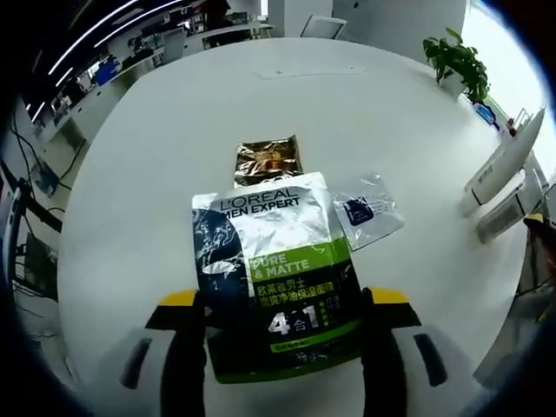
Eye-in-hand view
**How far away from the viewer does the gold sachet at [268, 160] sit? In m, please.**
Around 0.178 meters

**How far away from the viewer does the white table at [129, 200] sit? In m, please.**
Around 0.160 meters

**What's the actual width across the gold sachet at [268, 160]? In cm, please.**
Around 6.4 centimeters

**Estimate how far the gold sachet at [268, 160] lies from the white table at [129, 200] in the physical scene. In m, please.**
Around 0.169 meters

